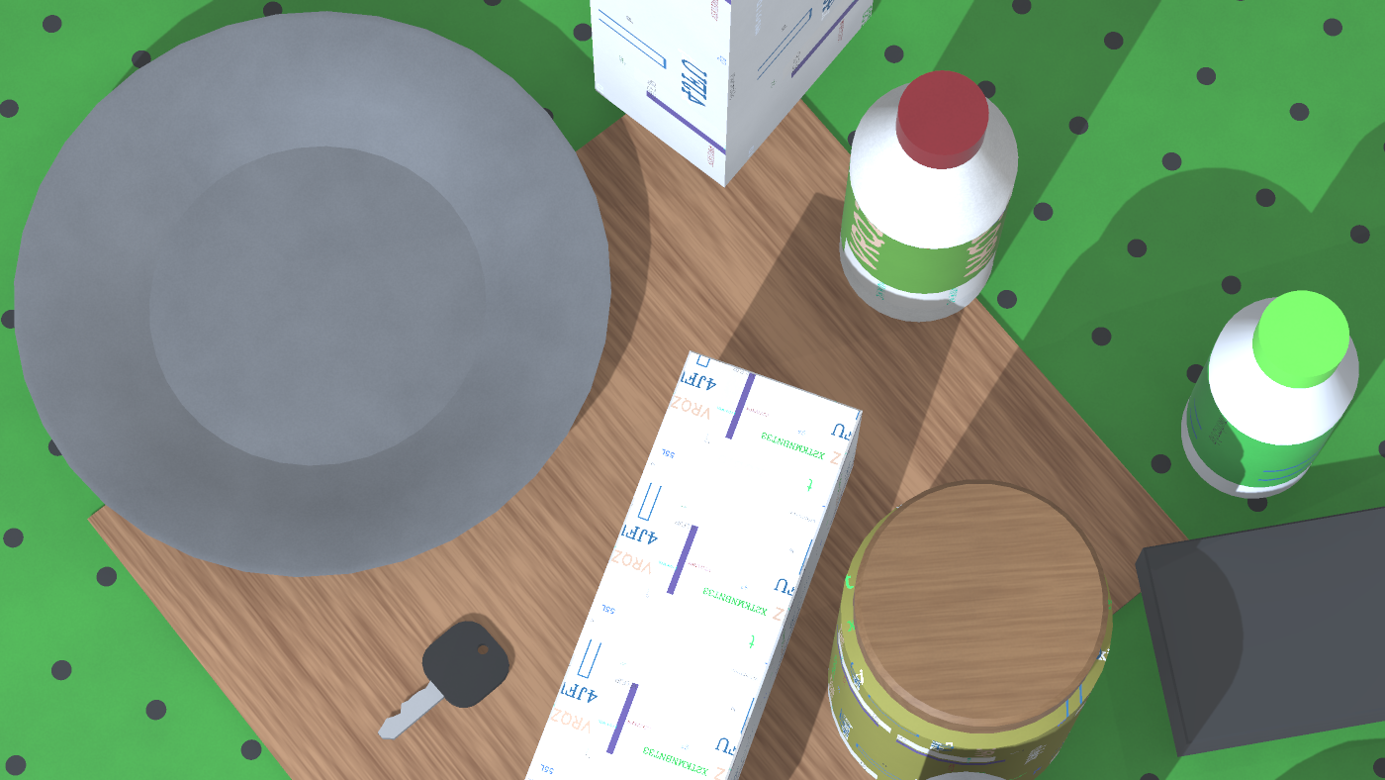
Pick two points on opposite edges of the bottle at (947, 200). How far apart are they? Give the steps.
Actual size ≈ 5.5 cm
Edges: (848, 176), (1005, 215)
Apparent size = √((1005 - 848)² + (215 - 176)²) = 162 px
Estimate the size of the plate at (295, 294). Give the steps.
Actual size ≈ 21.3 cm
Edges: (14, 313), (610, 274)
Apparent size = √((610 - 14)² + (313 - 274)²) = 597 px
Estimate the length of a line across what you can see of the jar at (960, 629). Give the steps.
Actual size ≈ 8.8 cm
Edges: (836, 629), (1111, 629)
Apparent size = 1111 - 836 = 275 px
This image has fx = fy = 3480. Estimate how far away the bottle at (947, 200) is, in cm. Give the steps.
Distance = focal length × actual size / apparent size = 3480 × 5.5 / 162 = 118.1 cm
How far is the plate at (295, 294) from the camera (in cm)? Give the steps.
Distance = focal length × actual size / apparent size = 3480 × 21.3 / 597 = 124.2 cm
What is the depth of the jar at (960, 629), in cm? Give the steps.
Distance = focal length × actual size / apparent size = 3480 × 8.8 / 275 = 111.4 cm
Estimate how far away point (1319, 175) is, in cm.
128.4
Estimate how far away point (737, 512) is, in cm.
116.9
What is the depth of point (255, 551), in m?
1.22
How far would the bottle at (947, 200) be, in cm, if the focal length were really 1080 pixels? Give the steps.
Distance = focal length × actual size / apparent size = 1080 × 5.5 / 162 = 36.7 cm
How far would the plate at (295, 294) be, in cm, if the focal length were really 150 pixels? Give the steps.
Distance = focal length × actual size / apparent size = 150 × 21.3 / 597 = 5.4 cm
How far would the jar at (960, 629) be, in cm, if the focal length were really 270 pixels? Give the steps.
Distance = focal length × actual size / apparent size = 270 × 8.8 / 275 = 8.6 cm
